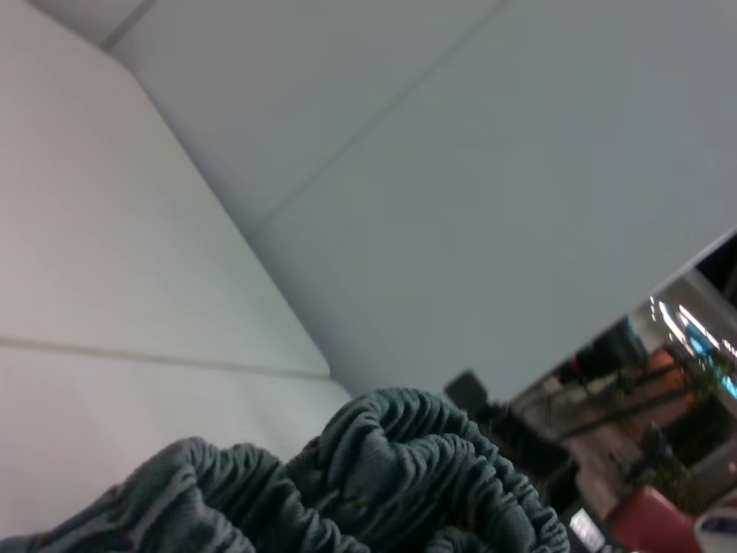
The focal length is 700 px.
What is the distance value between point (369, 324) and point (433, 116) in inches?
10.05

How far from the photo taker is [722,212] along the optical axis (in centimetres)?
70.9

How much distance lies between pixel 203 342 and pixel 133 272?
0.265 feet

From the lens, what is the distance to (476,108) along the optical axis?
80.9 cm

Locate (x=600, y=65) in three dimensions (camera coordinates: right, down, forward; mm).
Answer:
(260, -233, 767)

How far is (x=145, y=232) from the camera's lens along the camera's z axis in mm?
651

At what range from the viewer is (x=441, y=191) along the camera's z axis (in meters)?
0.810

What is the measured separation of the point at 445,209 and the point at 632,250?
206mm

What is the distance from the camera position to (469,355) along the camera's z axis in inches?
30.63

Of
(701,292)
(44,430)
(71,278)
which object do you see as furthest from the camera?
(701,292)

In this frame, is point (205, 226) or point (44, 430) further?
point (205, 226)

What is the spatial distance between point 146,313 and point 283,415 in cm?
14.8

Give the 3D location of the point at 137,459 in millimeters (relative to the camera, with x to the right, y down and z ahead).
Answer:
(-131, 105, 414)

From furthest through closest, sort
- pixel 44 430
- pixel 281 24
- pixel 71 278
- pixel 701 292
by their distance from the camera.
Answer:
pixel 701 292 → pixel 281 24 → pixel 71 278 → pixel 44 430

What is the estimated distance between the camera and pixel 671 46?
0.743 m

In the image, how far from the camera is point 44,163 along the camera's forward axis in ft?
1.942

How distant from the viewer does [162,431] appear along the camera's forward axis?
17.83 inches

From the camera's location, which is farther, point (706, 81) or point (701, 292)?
point (701, 292)

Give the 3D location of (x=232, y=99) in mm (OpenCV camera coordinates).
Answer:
(-168, -237, 923)

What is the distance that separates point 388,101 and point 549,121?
0.631ft

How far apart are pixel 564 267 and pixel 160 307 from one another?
0.424m

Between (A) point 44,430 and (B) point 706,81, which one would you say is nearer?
(A) point 44,430

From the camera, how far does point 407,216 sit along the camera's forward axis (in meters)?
0.821
